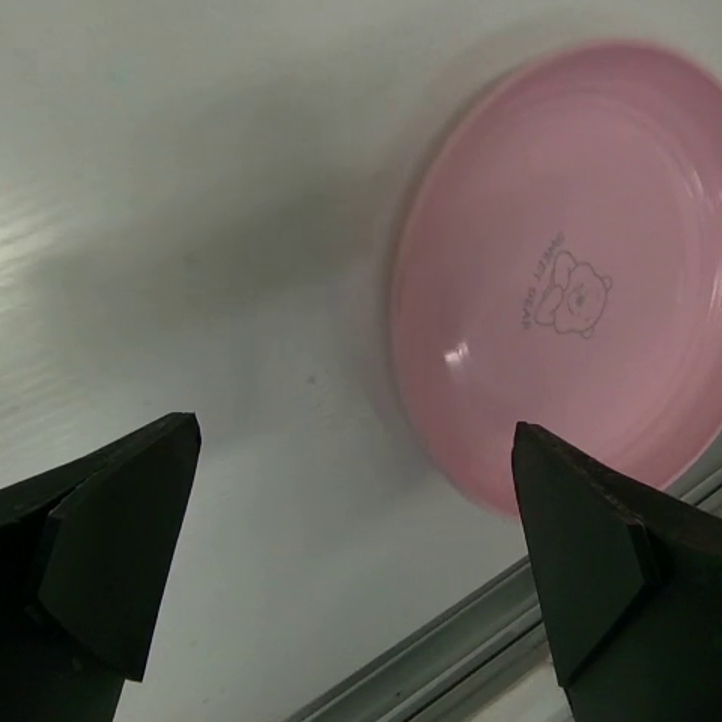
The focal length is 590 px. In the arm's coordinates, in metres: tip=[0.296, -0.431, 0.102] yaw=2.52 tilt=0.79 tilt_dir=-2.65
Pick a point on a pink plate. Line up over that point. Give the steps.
Pink plate: at (590, 251)
Spot straight below the gripper: (272, 374)
Gap right in the image: about 0.144 m
Gap up in the image: about 0.046 m
Image right, in the arm's axes = (cos(yaw), sin(yaw)) = (cos(2.52), sin(2.52)) = (-0.813, 0.582)
Image up, in the arm's axes = (-sin(yaw), cos(yaw)) = (-0.582, -0.813)
Move = gap right * image right + gap up * image up = 0.144 * (-0.813, 0.582) + 0.046 * (-0.582, -0.813) = (-0.144, 0.046) m
New position = tip + move = (0.296, -0.431) + (-0.144, 0.046) = (0.152, -0.385) m
Length of the move = sqrt((-0.144)^2 + 0.046^2) = 0.151 m
Already lined up (within 0.02 m)? 0.151 >= 0.02, so no
